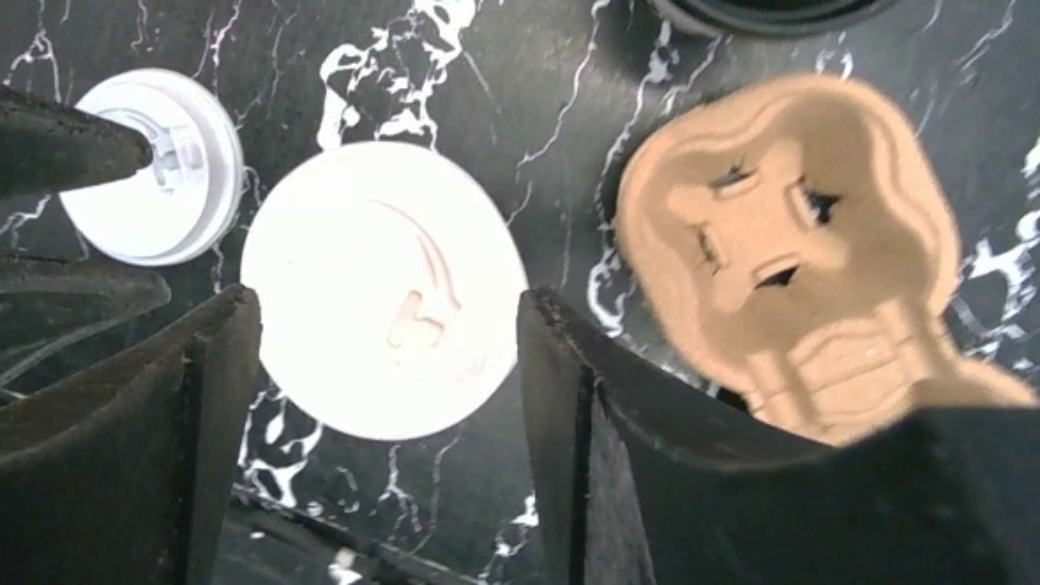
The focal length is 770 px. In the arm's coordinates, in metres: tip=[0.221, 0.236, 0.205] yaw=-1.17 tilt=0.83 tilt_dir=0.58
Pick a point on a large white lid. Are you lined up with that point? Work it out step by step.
Large white lid: pixel (382, 271)
Spot straight below the gripper: (439, 260)
Gap right in the picture: about -0.018 m
Gap up in the picture: about -0.003 m
Picture right, in the arm's axes = (cos(yaw), sin(yaw)) = (cos(-1.17), sin(-1.17)) = (0.390, -0.921)
Picture up, in the arm's axes = (-sin(yaw), cos(yaw)) = (0.921, 0.390)
Move = gap right * picture right + gap up * picture up = -0.018 * (0.390, -0.921) + (-0.003) * (0.921, 0.390) = (-0.010, 0.015) m
Goal = tip + move = (0.221, 0.236) + (-0.010, 0.015) = (0.211, 0.251) m
Distance to move = sqrt((-0.010)^2 + 0.015^2) = 0.018 m
Lined up (within 0.02 m)? 0.018 < 0.02, so yes
